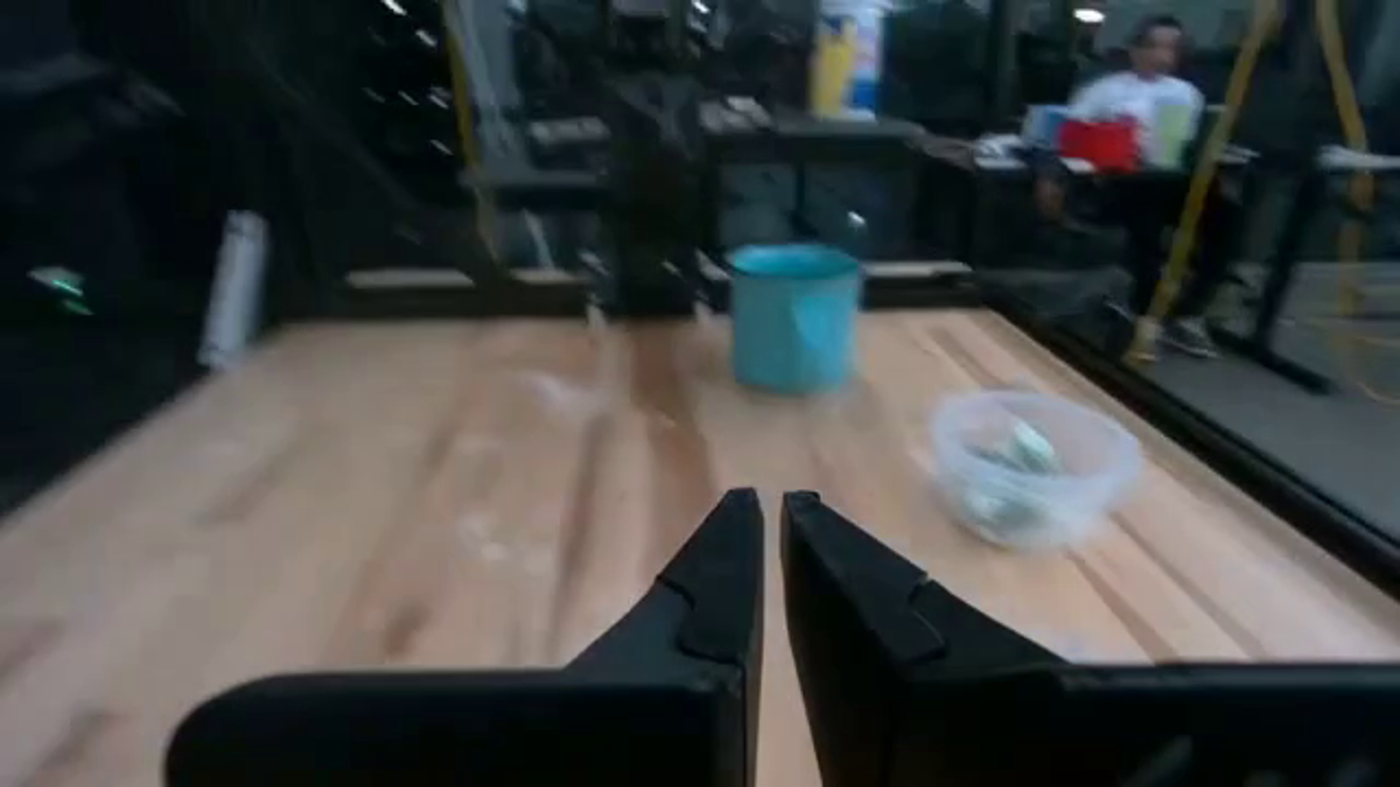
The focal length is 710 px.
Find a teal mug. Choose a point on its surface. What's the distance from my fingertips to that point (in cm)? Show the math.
Where the fingertips would meet: pixel (780, 517), depth ≈ 10.9 cm
Teal mug: pixel (792, 315), depth ≈ 51.9 cm
Ahead = object depth − fingertip depth = 51.9 − 10.9 = 41.0 cm
Right of the fingertips ≈ 4.8 cm
Down from the fingertips ≈ -7.8 cm
Total distance = √(ahead² + right² + down²) = √(41.0² + 4.8² + (-7.8)²) = 42.0 cm
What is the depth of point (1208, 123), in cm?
223.6
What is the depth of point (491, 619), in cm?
33.0
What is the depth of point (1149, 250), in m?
2.652
